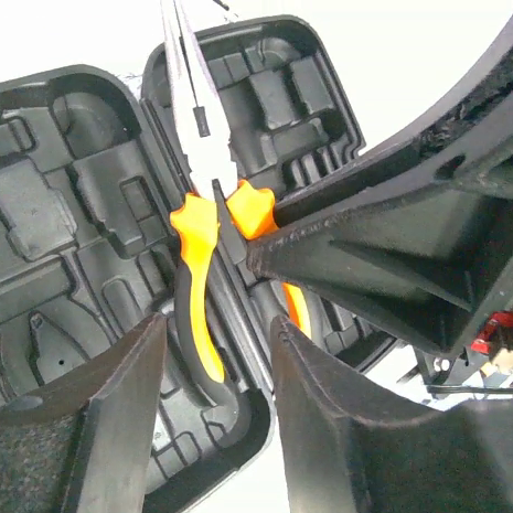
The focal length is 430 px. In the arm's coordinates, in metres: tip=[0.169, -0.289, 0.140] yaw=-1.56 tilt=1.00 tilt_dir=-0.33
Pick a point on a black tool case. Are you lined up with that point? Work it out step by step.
Black tool case: at (27, 193)
Spot straight below the gripper: (191, 320)
Error right in the picture ≈ -0.056 m
Error up in the picture ≈ 0.061 m
Picture right, in the arm's axes = (cos(yaw), sin(yaw)) = (cos(-1.56), sin(-1.56)) = (0.011, -1.000)
Picture up, in the arm's axes = (-sin(yaw), cos(yaw)) = (1.000, 0.011)
Move = error right * picture right + error up * picture up = -0.056 * (0.011, -1.000) + 0.061 * (1.000, 0.011) = (0.060, 0.057) m
Goal = tip + move = (0.169, -0.289) + (0.060, 0.057) = (0.229, -0.232) m
Distance to move = sqrt(0.060^2 + 0.057^2) = 0.083 m
Lined up (within 0.02 m)? 0.083 >= 0.02, so no
